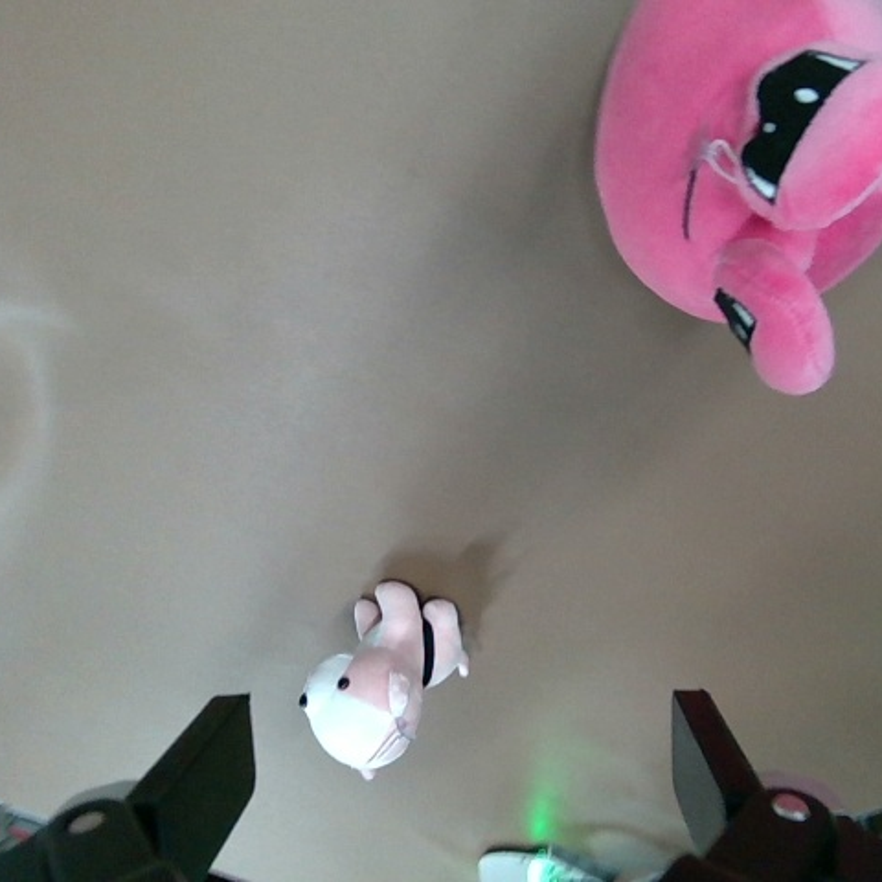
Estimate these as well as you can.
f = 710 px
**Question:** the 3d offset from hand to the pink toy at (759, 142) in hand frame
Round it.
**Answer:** 10 centimetres right, then 15 centimetres up, then 10 centimetres forward

